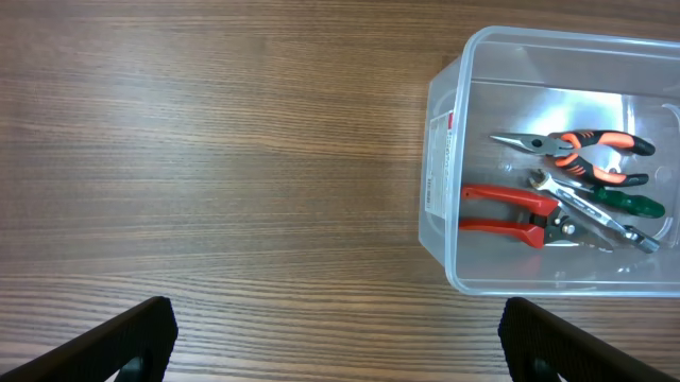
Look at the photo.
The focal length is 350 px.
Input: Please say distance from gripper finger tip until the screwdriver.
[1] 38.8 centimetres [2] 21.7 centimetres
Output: [1] 38.8 centimetres
